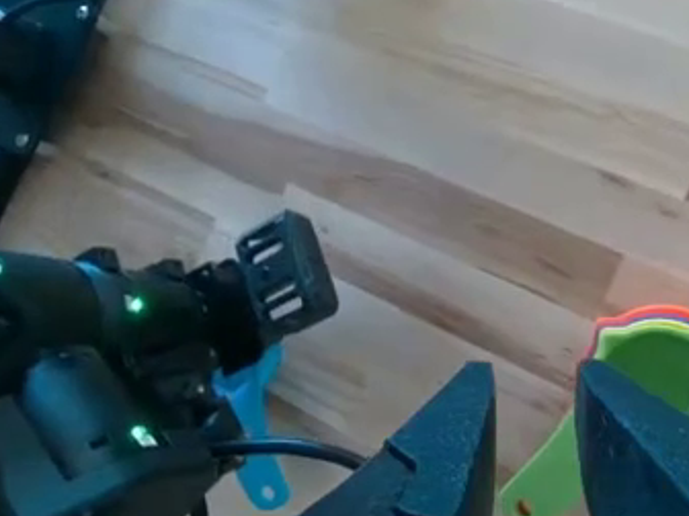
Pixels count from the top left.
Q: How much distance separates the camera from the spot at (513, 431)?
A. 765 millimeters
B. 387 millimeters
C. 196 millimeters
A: B
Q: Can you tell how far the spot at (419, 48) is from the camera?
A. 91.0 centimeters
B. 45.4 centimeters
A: B
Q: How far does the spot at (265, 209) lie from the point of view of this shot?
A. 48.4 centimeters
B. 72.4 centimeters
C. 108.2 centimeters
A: A
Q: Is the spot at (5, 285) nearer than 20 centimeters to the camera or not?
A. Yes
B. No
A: B
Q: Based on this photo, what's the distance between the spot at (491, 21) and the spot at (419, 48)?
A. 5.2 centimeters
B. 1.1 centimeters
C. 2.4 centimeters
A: A
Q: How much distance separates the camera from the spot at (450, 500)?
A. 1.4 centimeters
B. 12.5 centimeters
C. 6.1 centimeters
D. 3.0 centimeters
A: C
